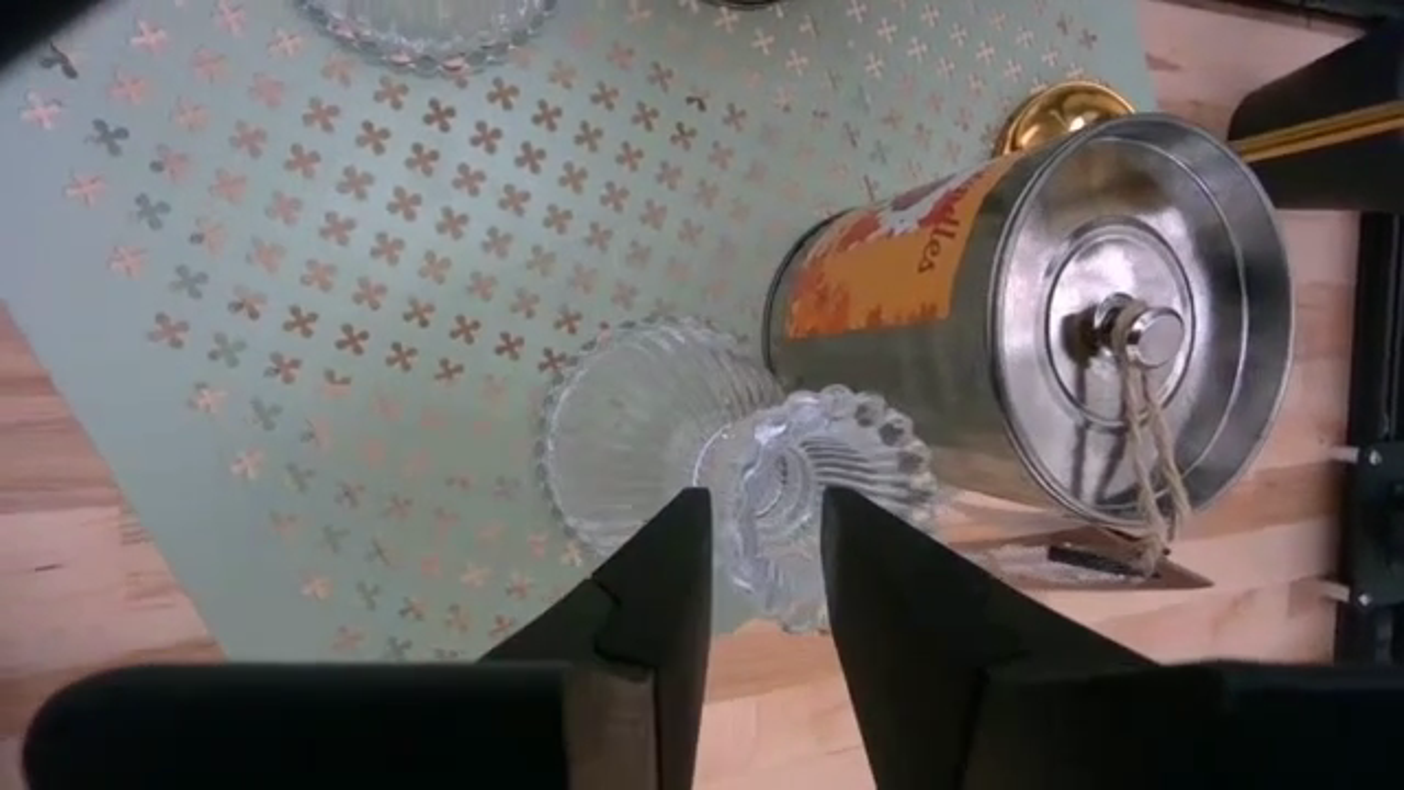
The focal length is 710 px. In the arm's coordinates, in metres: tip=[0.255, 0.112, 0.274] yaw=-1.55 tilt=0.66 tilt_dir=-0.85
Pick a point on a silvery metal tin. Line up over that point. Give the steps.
Silvery metal tin: at (1054, 275)
Where the gripper would land: (575, 490)
Gap right in the image ≈ 0.047 m
Gap up in the image ≈ 0.040 m
Image right, in the arm's axes = (cos(yaw), sin(yaw)) = (cos(-1.55), sin(-1.55)) = (0.021, -1.000)
Image up, in the arm's axes = (-sin(yaw), cos(yaw)) = (1.000, 0.021)
Move = gap right * image right + gap up * image up = 0.047 * (0.021, -1.000) + 0.040 * (1.000, 0.021) = (0.041, -0.046) m
Target = tip + move = (0.255, 0.112) + (0.041, -0.046) = (0.296, 0.066) m
Distance to move = sqrt(0.041^2 + (-0.046)^2) = 0.062 m
Lined up to begin with (within 0.02 m)? 0.062 >= 0.02, so no
